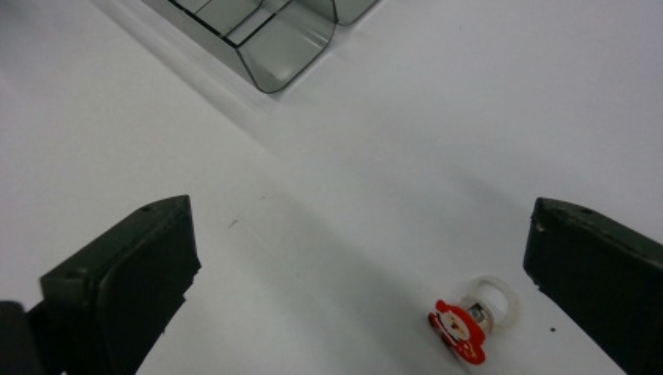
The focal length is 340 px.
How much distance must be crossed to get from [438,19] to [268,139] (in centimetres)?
12.1

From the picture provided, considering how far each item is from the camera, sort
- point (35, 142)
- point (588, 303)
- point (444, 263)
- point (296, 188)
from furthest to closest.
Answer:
point (35, 142) > point (296, 188) > point (444, 263) > point (588, 303)

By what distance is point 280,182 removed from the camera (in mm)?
175

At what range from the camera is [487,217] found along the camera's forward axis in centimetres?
15.2

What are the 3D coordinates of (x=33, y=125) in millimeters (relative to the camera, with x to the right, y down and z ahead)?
(-189, -39, 214)

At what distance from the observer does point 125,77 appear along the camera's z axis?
0.714 ft

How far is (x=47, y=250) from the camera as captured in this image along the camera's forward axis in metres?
0.18

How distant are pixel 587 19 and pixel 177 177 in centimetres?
23.8

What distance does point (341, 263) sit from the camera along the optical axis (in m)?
0.15

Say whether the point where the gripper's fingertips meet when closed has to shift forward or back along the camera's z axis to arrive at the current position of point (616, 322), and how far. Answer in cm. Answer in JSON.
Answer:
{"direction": "back", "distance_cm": 4.7}

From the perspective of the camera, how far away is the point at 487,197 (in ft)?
0.51

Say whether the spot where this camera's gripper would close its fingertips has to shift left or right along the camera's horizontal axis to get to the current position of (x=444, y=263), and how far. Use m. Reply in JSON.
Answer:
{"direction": "right", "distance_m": 0.041}

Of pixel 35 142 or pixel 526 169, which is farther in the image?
pixel 35 142

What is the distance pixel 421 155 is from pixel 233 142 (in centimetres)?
10.0

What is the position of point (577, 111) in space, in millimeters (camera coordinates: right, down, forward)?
(120, -37, 164)

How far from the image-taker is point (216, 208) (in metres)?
0.17

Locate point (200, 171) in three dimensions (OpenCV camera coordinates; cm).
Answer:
(-7.0, -0.9, 18.4)

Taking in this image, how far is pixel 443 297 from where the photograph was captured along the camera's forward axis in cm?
14.4

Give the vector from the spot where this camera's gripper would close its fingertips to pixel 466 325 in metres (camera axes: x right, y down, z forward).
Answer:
(0.037, 0.041, 0.002)

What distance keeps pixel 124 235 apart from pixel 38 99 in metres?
0.23

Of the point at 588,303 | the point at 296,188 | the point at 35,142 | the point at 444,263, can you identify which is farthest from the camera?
the point at 35,142

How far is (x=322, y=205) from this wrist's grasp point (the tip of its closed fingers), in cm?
5.6

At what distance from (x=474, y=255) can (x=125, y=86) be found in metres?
0.23

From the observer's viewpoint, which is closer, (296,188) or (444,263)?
(444,263)

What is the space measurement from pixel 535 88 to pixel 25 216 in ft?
0.94

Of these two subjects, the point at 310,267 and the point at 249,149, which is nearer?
the point at 310,267

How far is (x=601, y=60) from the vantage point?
0.564ft
